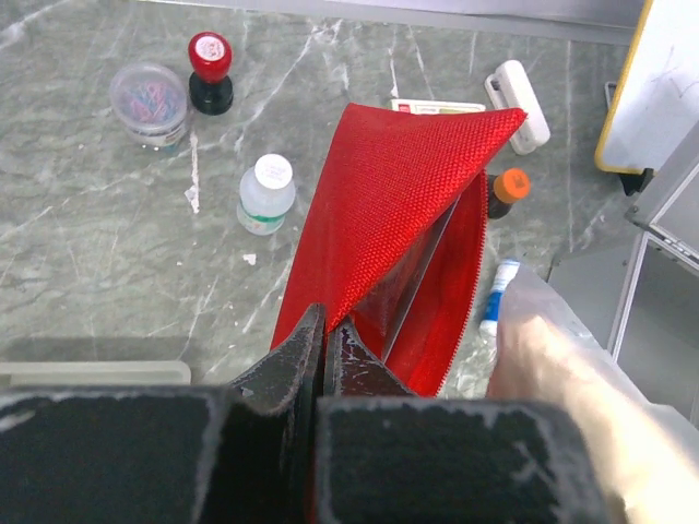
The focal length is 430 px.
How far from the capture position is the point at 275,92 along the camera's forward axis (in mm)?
443

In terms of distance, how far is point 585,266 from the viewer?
446 millimetres

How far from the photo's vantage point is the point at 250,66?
1.447ft

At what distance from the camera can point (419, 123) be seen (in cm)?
14.2

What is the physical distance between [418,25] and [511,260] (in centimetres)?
30.3

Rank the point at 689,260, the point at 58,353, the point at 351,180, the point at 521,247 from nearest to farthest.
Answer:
the point at 351,180, the point at 58,353, the point at 689,260, the point at 521,247

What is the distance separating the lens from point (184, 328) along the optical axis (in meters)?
0.38

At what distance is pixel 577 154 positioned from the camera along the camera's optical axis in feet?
1.79

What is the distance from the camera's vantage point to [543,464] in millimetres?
33

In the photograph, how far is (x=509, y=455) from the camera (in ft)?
0.11

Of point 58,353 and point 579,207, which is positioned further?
point 579,207

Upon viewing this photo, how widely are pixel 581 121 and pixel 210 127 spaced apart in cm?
46.9

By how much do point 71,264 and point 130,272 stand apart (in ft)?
0.15

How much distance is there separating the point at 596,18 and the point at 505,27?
154 millimetres

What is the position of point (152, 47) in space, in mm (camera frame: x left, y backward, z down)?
(192, -415, -213)

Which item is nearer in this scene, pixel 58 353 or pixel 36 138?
pixel 58 353

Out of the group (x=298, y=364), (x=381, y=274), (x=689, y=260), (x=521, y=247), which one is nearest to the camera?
(x=298, y=364)

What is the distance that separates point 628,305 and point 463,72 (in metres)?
0.32

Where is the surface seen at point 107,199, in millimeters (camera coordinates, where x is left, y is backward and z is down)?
(215, -379, -59)

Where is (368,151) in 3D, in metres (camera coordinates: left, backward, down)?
(-0.007, -0.153, -0.041)

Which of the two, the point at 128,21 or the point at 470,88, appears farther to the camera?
the point at 470,88

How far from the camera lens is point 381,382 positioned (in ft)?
0.28

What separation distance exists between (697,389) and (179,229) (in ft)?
1.87
